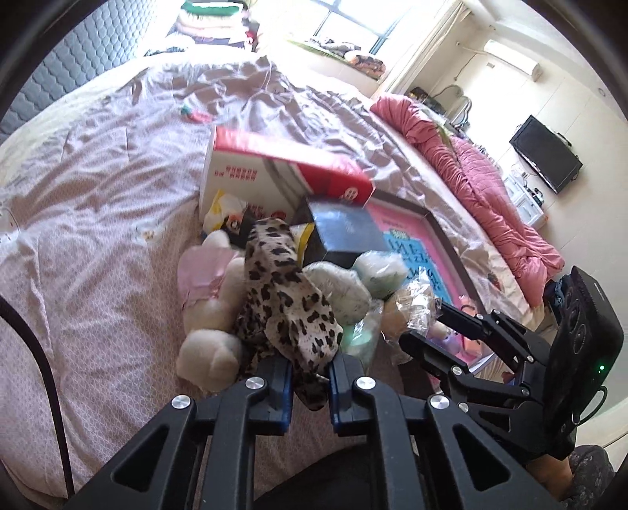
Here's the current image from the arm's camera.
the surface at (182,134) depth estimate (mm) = 289
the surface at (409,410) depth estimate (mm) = 67
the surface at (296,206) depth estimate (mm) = 239
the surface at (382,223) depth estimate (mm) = 358
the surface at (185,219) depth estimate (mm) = 212
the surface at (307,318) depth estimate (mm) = 90
